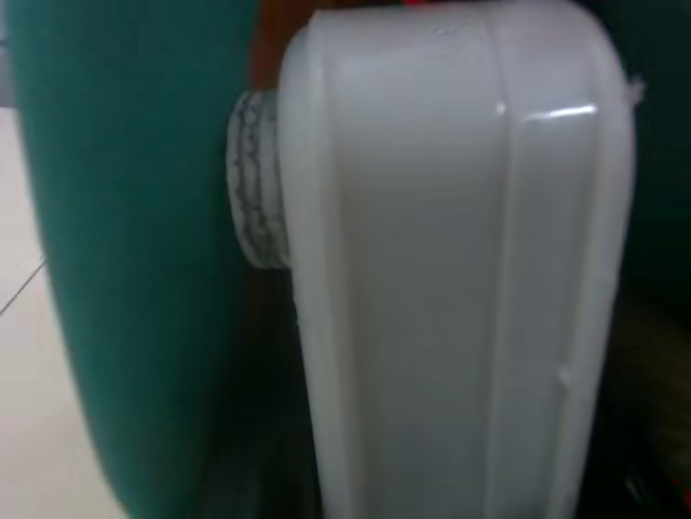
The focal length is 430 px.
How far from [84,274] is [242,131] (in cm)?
2.8

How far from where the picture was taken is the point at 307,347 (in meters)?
0.05

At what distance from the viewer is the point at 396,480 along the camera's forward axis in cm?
5.7

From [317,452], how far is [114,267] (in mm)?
37

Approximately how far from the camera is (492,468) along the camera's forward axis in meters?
0.06

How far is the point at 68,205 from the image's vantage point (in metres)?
0.05

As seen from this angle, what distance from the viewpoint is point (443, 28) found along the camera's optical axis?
0.168ft

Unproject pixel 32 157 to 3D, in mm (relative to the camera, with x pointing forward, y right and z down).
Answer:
(52, -38, -13)

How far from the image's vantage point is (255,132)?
5.5 centimetres

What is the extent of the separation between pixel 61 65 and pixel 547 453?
0.252 feet

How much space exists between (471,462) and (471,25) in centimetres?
5.6

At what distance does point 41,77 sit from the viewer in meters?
0.05

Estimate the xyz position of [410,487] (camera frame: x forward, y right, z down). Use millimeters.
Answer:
(57, 9, 30)

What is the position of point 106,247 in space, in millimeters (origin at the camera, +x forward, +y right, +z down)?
(56, -31, -2)

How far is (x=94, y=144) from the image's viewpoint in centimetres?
5.2

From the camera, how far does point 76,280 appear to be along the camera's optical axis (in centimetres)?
5.6

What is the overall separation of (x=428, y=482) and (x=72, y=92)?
6.7 cm

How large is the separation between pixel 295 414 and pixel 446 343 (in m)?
0.02
